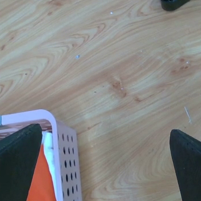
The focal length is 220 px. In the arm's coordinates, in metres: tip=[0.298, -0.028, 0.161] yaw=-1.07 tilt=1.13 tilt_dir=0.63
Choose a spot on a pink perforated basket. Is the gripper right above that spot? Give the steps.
Pink perforated basket: pixel (33, 119)
Where the gripper would land: (135, 145)
Offset right in the picture: about -0.095 m
Offset up in the picture: about 0.021 m
Picture right, in the arm's axes = (cos(yaw), sin(yaw)) = (cos(-1.07), sin(-1.07)) = (0.480, -0.877)
Picture up, in the arm's axes = (-sin(yaw), cos(yaw)) = (0.877, 0.480)
Move = offset right * picture right + offset up * picture up = -0.095 * (0.480, -0.877) + 0.021 * (0.877, 0.480) = (-0.027, 0.093) m
Goal = tip + move = (0.298, -0.028) + (-0.027, 0.093) = (0.271, 0.065) m
Distance to move = sqrt((-0.027)^2 + 0.093^2) = 0.097 m
Lined up (within 0.02 m)? 0.097 >= 0.02, so no
